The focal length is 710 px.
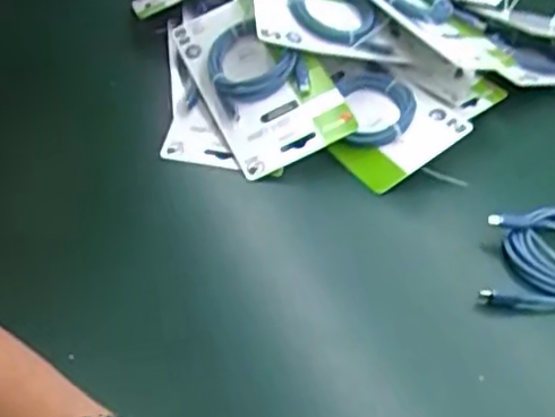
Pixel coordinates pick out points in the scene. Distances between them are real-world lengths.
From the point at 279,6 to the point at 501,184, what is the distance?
23.8cm

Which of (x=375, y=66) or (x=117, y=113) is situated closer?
(x=375, y=66)

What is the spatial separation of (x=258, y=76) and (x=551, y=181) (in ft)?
0.841

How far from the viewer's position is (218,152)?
579mm

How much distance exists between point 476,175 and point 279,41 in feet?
0.632

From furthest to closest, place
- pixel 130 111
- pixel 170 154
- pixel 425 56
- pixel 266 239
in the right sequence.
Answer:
pixel 130 111 → pixel 425 56 → pixel 170 154 → pixel 266 239

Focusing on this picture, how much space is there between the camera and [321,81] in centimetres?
58.4

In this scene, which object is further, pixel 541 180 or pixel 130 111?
pixel 130 111

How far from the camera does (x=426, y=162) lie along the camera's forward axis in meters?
0.571

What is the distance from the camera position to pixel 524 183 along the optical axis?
1.896 ft

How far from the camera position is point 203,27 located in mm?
627

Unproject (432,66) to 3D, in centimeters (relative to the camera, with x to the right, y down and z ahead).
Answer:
(14.0, -12.9, 64.1)

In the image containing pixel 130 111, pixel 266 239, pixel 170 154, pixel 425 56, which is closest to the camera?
pixel 266 239

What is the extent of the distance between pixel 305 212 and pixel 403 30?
19.6cm

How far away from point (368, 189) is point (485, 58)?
15.5 centimetres

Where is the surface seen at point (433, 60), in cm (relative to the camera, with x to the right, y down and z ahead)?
(14.0, -13.3, 63.6)

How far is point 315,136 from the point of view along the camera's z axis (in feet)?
1.842

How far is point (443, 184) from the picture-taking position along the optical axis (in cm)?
56.3

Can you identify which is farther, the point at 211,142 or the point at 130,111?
the point at 130,111

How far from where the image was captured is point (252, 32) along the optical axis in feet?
2.027

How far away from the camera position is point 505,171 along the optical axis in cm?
57.5

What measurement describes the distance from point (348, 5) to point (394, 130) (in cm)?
14.9

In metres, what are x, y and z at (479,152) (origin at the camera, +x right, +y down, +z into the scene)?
(0.164, -0.046, 0.576)
